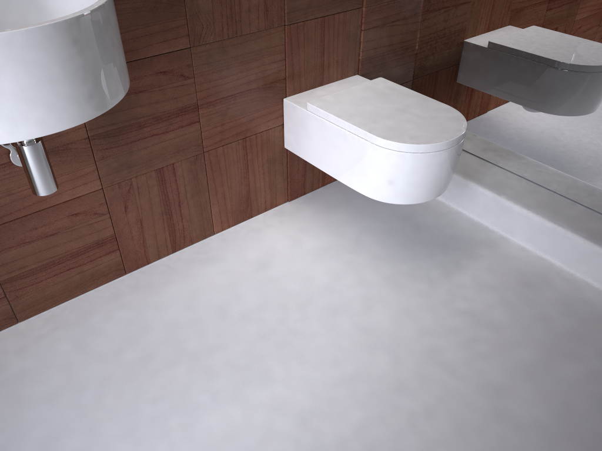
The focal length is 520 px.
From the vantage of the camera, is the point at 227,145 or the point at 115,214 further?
the point at 227,145

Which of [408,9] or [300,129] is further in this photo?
[408,9]

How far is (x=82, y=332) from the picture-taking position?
143 cm

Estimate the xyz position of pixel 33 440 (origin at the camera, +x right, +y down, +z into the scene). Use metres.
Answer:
(-0.60, 0.48, 1.17)

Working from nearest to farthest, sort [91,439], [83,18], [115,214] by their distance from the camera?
[83,18]
[91,439]
[115,214]

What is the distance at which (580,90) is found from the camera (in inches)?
60.9

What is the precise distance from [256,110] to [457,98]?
2.53 ft

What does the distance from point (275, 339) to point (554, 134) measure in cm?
109

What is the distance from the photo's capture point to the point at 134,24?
126cm

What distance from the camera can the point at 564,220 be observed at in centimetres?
162

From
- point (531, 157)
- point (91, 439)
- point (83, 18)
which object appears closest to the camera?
point (83, 18)

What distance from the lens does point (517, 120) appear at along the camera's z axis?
1749 millimetres

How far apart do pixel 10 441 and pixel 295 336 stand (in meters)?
0.71

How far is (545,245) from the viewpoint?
1.66m

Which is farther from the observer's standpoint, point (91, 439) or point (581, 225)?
point (581, 225)

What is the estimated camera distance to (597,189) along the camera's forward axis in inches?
63.9

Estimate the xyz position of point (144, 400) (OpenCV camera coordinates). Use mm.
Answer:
(-376, 423, 1255)

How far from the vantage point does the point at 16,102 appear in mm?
794

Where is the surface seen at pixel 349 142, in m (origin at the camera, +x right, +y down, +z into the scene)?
(0.14, -0.24, 1.49)

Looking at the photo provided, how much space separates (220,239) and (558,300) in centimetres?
106

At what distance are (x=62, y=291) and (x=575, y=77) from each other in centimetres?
162

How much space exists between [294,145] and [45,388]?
1001mm

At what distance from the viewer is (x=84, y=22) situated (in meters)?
0.82
